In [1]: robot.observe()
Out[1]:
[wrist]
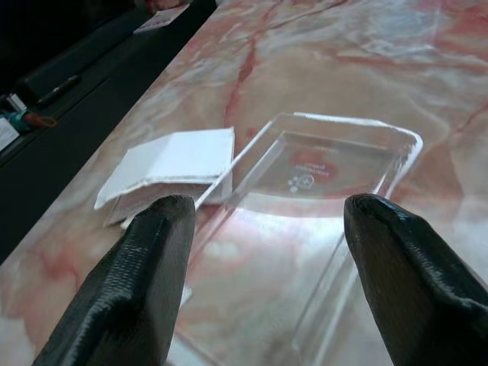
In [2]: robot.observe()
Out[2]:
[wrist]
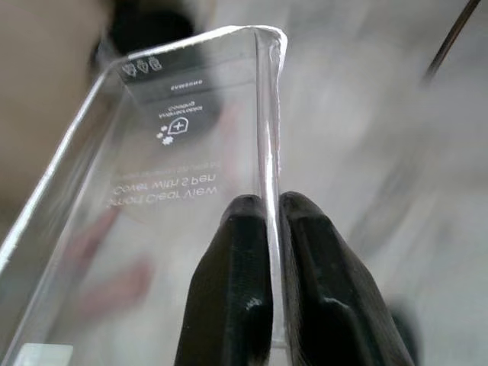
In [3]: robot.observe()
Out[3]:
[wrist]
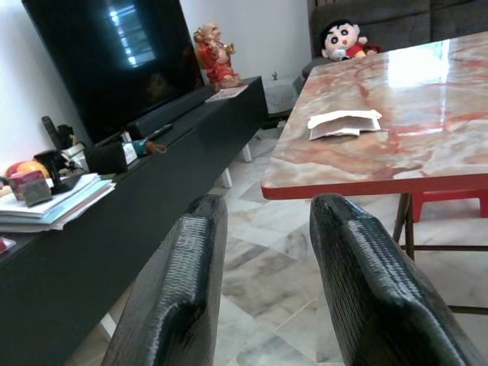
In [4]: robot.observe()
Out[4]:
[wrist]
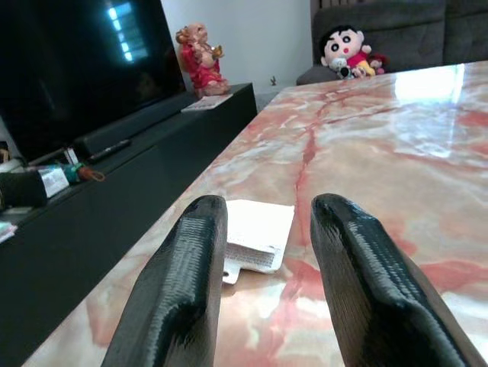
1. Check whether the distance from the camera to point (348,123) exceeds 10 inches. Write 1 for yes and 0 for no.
1
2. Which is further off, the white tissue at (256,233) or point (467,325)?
Between the white tissue at (256,233) and point (467,325), the greater distance from the camera belongs to the white tissue at (256,233).
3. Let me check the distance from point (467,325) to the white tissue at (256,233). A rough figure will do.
Between point (467,325) and the white tissue at (256,233), the distance is 6 inches.
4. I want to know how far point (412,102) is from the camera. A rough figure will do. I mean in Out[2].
Measured from the camera, point (412,102) is 32 inches away.
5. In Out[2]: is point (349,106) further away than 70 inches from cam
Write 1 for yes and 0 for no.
0
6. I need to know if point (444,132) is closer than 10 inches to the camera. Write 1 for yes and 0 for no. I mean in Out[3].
0
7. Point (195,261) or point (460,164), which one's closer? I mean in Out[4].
In the depth comparison of point (460,164) and point (195,261), the closer one is point (195,261).
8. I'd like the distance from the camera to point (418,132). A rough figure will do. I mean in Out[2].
From where the picture was taken, point (418,132) is about 31 inches away.
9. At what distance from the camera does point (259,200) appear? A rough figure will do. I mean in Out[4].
Judging by eye, point (259,200) is 14 inches from the camera.
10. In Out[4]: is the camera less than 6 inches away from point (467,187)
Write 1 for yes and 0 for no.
0
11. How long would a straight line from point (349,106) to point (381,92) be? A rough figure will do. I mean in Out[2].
Point (381,92) lies at a distance from point (349,106) of about 4 inches.
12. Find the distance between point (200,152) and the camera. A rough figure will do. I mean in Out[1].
Seen from the camera, point (200,152) lies at a depth of 10 inches.
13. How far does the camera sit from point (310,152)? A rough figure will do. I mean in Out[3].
The z-distance from the camera to point (310,152) is 18 inches.
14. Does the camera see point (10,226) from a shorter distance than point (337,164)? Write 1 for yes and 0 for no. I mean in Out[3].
0
